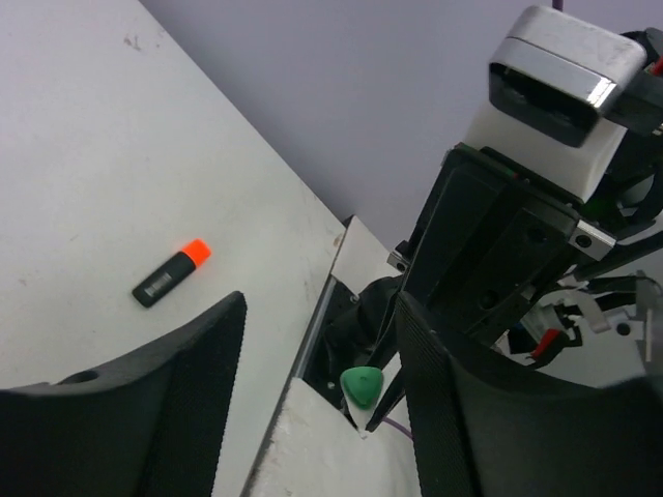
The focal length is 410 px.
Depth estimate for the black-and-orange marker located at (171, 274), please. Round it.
17 inches.

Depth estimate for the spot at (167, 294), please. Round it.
17 inches.

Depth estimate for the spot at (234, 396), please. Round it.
17 inches.

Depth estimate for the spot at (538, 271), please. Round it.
6 inches.

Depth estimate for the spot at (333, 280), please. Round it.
26 inches.

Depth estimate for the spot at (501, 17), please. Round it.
23 inches.

